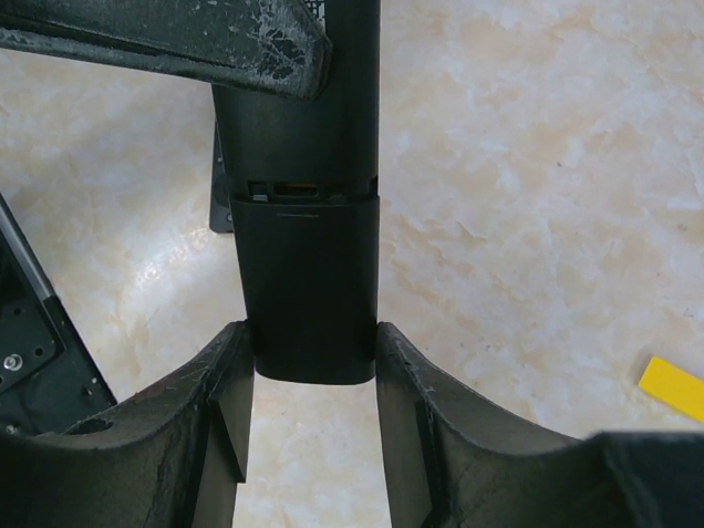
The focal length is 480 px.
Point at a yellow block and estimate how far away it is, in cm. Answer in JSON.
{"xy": [666, 383], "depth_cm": 33.0}
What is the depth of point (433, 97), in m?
0.40
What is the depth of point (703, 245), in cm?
35.6
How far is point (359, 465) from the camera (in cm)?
35.5
